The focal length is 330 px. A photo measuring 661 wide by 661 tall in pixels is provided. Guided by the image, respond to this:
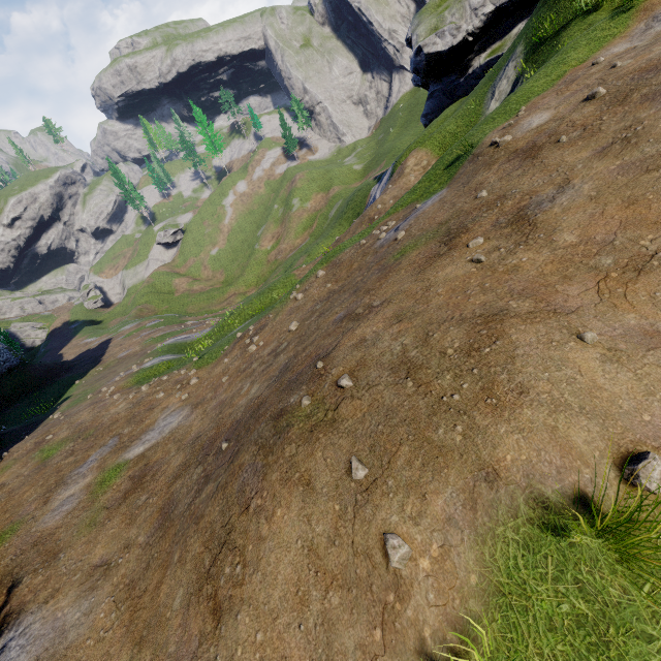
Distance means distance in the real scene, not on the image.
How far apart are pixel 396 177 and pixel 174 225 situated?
66140 millimetres

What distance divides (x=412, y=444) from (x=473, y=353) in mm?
1286

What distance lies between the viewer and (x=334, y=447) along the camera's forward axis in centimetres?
385

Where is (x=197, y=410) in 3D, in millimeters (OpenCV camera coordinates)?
(-3787, 2284, 9430)

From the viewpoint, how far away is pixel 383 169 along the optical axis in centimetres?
4766

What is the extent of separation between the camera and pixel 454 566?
2.78 m

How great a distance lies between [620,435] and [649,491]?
45 centimetres

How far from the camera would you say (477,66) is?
77.6 feet

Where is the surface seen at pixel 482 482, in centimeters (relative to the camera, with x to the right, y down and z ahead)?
(135, 135, 293)

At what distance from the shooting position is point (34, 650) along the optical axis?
5.29 m

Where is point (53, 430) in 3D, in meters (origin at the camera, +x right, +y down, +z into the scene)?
(-11.40, 4.10, 13.59)

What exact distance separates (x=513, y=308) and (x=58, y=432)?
648 inches

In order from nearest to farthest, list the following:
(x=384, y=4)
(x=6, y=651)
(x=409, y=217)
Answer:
(x=6, y=651)
(x=409, y=217)
(x=384, y=4)

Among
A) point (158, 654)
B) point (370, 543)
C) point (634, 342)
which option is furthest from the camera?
point (158, 654)

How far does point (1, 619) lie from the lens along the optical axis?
613cm

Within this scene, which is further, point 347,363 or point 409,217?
point 409,217

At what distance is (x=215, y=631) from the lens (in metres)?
3.76

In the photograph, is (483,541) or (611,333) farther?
(611,333)

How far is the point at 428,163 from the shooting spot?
1959 cm

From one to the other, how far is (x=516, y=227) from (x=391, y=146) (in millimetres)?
56093

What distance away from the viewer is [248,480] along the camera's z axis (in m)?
4.47

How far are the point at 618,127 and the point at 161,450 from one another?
12.3 metres

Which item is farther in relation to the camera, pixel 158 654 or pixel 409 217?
pixel 409 217
